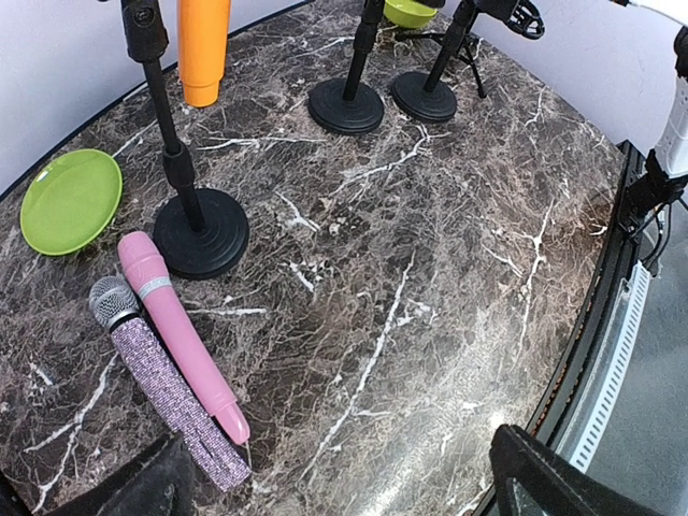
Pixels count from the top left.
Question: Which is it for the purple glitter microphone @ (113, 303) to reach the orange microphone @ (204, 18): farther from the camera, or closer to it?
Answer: closer

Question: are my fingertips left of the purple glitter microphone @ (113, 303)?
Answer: No.

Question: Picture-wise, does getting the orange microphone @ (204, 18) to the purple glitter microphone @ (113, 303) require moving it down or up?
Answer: down

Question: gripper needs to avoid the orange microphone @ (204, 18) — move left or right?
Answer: right

